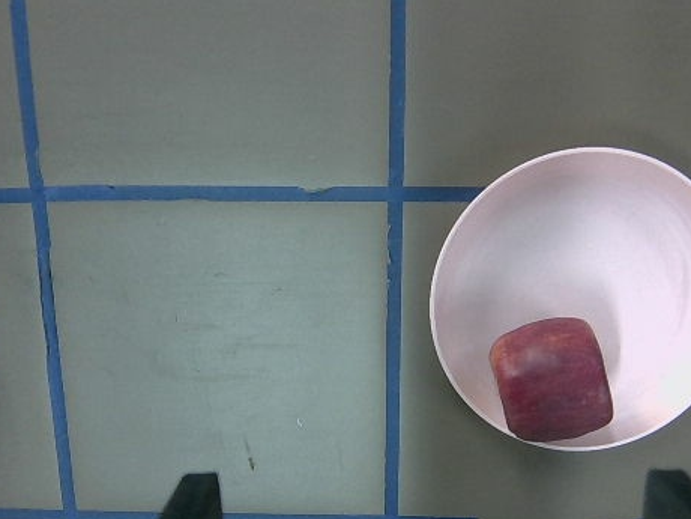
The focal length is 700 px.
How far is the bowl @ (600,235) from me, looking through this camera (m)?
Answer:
0.459 meters
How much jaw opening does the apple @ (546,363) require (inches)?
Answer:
2.4 inches
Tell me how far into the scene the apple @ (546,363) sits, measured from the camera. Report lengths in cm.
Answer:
40.8 centimeters
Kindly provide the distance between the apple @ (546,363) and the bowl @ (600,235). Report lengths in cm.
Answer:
10.6 centimeters
